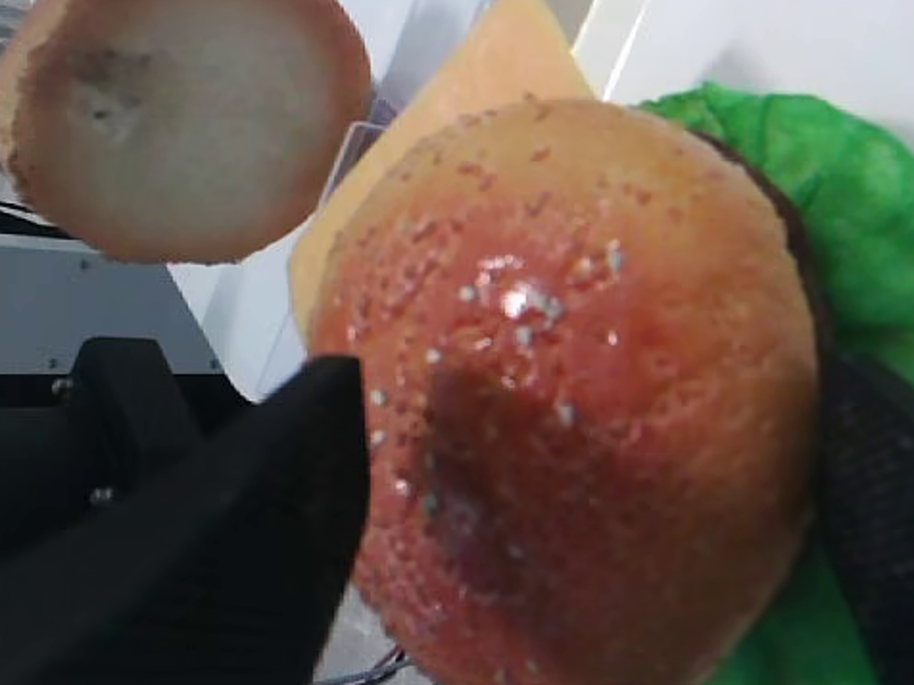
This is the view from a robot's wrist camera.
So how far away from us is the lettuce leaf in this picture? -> 14.8 centimeters.
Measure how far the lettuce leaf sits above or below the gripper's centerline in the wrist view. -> Up: 1.1 centimeters.
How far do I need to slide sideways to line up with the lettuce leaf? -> Right: 4.9 centimeters.
